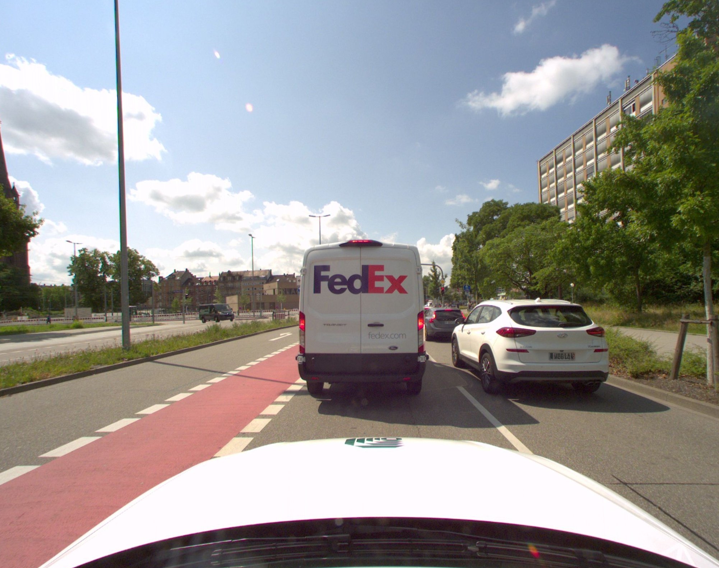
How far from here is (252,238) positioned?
54.2m

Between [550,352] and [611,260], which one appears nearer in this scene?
[550,352]

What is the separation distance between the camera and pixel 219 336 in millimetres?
15894

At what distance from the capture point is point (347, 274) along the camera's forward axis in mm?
5418

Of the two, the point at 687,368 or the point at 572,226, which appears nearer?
the point at 687,368

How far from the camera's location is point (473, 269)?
19945mm

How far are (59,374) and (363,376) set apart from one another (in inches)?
274

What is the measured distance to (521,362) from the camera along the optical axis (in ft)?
17.4

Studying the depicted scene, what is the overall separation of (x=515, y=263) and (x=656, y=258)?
587 inches

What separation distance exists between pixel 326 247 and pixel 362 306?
1.06 m

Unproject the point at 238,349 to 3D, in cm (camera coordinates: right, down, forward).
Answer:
(-437, 236, 1263)

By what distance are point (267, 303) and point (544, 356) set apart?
256 feet

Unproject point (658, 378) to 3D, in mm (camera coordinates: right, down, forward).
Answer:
(5537, 1720, 6204)

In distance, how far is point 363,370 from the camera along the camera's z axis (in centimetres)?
513

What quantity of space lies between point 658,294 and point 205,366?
103 ft

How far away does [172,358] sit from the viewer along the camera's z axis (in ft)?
34.3

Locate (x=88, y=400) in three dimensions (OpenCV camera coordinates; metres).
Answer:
(-4.52, 1.93, 5.85)

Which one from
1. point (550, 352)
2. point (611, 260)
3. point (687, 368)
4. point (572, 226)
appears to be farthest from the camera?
point (572, 226)

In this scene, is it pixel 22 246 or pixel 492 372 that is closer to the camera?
pixel 492 372

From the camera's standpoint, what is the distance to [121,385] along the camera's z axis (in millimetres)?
6883

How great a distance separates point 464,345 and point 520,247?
963 inches

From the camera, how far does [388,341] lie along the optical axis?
204 inches

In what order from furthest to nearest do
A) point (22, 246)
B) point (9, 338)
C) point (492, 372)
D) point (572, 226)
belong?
point (22, 246)
point (9, 338)
point (572, 226)
point (492, 372)
